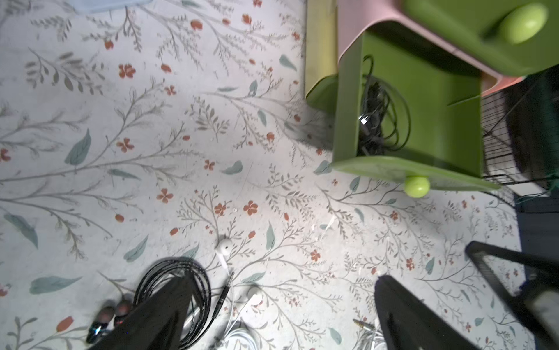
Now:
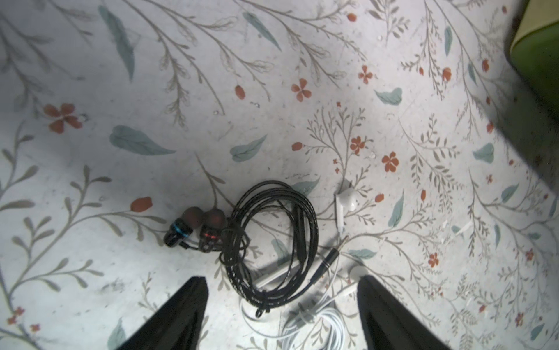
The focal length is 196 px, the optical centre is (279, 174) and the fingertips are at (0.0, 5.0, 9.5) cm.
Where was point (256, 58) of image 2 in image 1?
[124, 192]
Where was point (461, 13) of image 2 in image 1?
[265, 98]
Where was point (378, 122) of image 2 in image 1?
[231, 187]
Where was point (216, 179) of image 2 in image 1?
[118, 280]
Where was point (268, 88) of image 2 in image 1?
[139, 206]
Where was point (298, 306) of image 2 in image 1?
[214, 339]
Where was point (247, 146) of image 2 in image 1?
[135, 248]
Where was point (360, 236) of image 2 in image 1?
[246, 267]
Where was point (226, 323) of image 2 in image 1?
out of view
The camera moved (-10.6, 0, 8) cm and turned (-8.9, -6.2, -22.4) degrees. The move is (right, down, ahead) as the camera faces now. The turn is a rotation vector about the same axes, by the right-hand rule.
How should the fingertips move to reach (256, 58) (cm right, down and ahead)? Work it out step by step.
In image 1: (124, 192)
Lens distortion: small
Corrected for the turn = (124, 192) rotated by (8.9, 6.2, 22.4) degrees = (163, 109)
Shift in x = 163 - 256 = -93 px
Pixels from centre = 163 - 279 = -116 px
Depth = (focal length * move right - pixels from centre * move ahead) / shift = (196 * (-10.6) - (-116) * 8) / (-93) = (-2077.6 - (-928)) / (-93) = -1149.6 / (-93) = 12.4 cm
Right of the camera ~ -1.5 cm
Down from the camera ~ -6.9 cm
From the fingertips = (right, down, depth) - fingertips = (-1.5, -6.9, 12.4) - (0.0, 5.0, 9.5) = (-1.5, -11.9, 2.9) cm
Is that point where the fingertips would close? no
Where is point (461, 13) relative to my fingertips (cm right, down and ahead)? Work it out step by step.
In image 1: (265, 98)
Lens distortion: small
Corrected for the turn = (265, 98) rotated by (8.9, 6.2, 22.4) degrees = (324, 65)
Shift in x = 324 - 461 = -137 px
Pixels from centre = 324 - 279 = 45 px
Depth = (focal length * move right - pixels from centre * move ahead) / shift = (196 * (-10.6) - 45 * 8) / (-137) = (-2077.6 - 360) / (-137) = -2437.6 / (-137) = 17.8 cm
Right of the camera ~ 16.6 cm
Down from the camera ~ -13.7 cm
From the fingertips = (right, down, depth) - fingertips = (16.6, -13.7, 17.8) - (0.0, 5.0, 9.5) = (16.6, -18.7, 8.3) cm
Is that point where the fingertips would close? no
